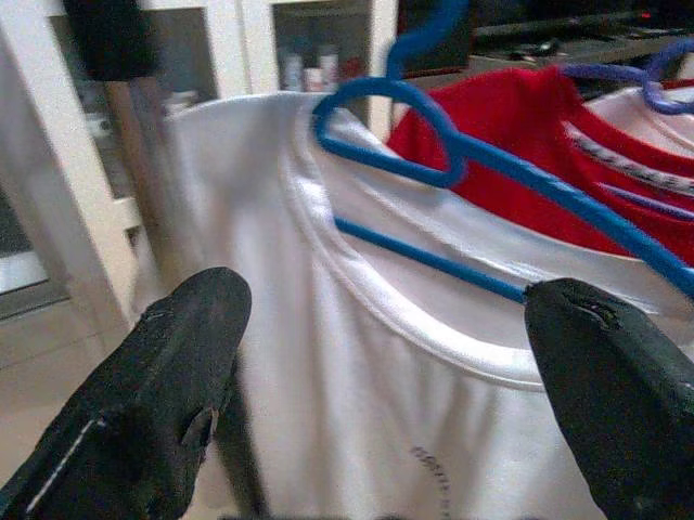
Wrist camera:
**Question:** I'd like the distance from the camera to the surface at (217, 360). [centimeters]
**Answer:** approx. 8cm

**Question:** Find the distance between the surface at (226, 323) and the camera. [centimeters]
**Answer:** approx. 9cm

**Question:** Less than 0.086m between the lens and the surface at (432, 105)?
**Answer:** no

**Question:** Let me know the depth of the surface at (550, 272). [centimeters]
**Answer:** approx. 20cm

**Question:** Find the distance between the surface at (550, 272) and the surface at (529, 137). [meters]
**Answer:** approx. 0.15m

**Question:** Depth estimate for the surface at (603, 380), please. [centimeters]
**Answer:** approx. 7cm

